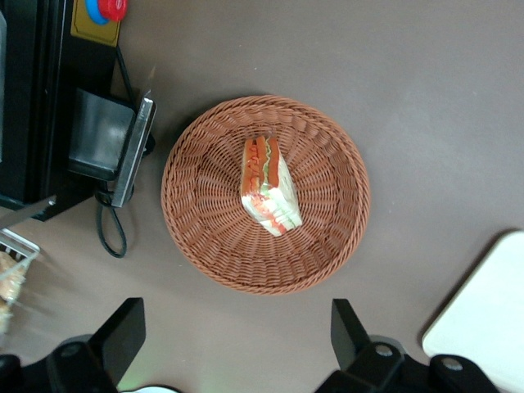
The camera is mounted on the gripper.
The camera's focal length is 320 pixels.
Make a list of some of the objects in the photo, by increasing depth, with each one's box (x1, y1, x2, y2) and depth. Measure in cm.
- black toaster oven: [0, 0, 116, 219]; 33.4 cm
- wrapped sandwich: [241, 137, 302, 237]; 35.8 cm
- brown wicker basket: [161, 96, 370, 295]; 50.7 cm
- white cutting board: [422, 232, 524, 393]; 53.9 cm
- white wire rack: [0, 228, 40, 334]; 54.3 cm

